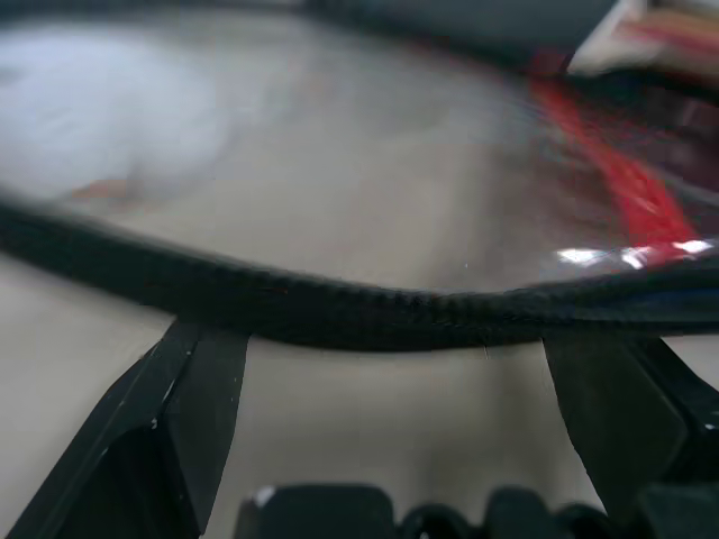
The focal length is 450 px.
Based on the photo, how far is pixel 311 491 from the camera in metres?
0.06

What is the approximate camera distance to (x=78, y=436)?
0.06 metres

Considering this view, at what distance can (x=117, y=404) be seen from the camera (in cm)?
6.1

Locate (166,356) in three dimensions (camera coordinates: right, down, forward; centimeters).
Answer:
(-3.0, 1.3, 6.8)

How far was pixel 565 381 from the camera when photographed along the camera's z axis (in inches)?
3.33

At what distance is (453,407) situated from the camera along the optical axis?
95 mm

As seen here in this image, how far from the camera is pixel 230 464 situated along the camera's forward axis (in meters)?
0.08

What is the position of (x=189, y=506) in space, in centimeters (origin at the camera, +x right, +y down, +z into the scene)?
(-2.5, 3.5, 6.5)

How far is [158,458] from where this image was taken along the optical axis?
0.197 feet

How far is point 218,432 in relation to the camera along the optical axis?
74 mm

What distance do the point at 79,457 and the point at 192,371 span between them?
0.02m

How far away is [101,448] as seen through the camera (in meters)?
0.06

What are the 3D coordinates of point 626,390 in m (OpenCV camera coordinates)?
(0.043, 0.019, 0.070)

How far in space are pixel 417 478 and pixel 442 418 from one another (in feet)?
0.04

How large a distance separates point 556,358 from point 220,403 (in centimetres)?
6.4
